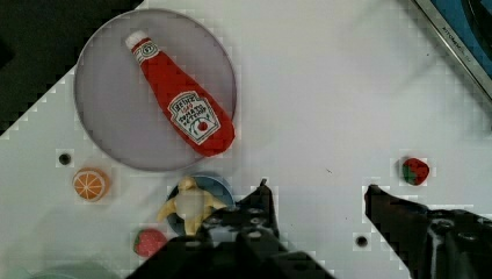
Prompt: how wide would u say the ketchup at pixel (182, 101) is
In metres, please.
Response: Roughly 0.056 metres.

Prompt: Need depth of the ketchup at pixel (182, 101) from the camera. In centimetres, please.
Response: 47.0 centimetres from the camera.

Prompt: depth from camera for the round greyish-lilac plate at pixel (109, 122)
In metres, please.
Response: It's roughly 0.537 metres from the lens.

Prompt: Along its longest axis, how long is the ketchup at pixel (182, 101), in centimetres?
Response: Around 19.6 centimetres long.

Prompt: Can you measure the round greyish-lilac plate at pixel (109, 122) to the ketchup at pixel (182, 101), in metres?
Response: That's roughly 0.141 metres.

